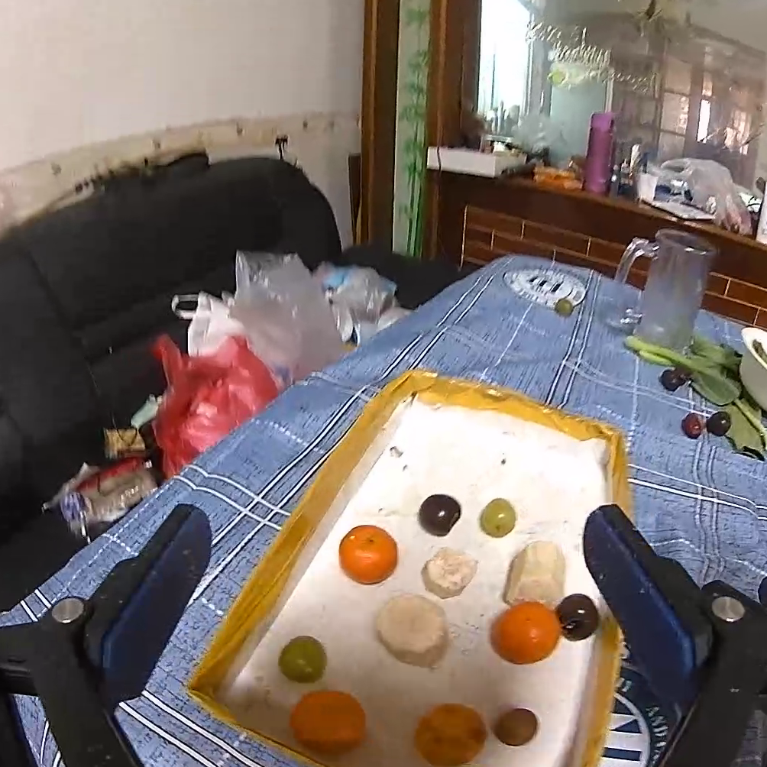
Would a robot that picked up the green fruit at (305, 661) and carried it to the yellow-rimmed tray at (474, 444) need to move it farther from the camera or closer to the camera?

farther

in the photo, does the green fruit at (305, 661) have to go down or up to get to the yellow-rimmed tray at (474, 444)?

up

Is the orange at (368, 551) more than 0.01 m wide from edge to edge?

yes

